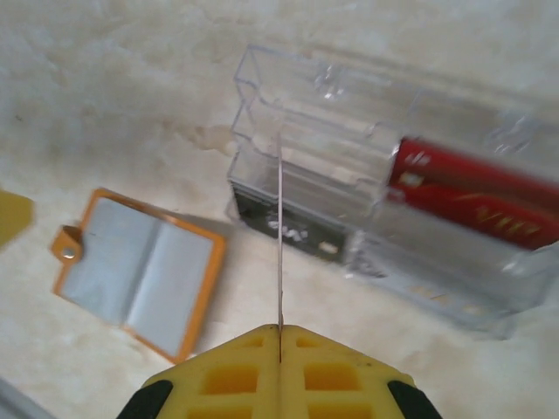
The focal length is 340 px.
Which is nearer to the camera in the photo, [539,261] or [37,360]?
[539,261]

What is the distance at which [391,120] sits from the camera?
0.270m

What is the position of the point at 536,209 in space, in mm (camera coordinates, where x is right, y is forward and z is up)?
(123, 162, 2)

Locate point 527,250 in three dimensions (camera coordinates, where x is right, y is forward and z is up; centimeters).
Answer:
(13.7, 18.8, -2.1)

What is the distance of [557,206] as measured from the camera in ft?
0.512

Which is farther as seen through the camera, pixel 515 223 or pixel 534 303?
pixel 534 303

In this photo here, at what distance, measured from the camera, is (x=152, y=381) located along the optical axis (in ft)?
0.212

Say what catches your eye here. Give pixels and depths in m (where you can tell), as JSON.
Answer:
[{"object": "black card", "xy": [301, 234], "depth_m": 0.240}, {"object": "thin card", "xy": [280, 262]}, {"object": "clear tray", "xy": [262, 87]}, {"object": "red card", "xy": [472, 201], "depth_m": 0.178}]

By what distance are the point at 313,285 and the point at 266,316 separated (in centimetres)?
4.4

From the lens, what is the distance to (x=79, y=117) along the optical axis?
34.9 centimetres

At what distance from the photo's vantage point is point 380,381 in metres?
0.063

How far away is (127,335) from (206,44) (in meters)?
0.275

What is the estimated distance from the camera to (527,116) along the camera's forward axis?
24.6cm

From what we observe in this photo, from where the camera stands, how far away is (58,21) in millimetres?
383

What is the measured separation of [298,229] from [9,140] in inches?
13.54

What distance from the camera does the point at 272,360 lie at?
0.234ft

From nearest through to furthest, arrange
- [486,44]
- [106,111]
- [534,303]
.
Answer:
[534,303] → [486,44] → [106,111]

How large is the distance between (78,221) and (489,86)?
1.219 feet
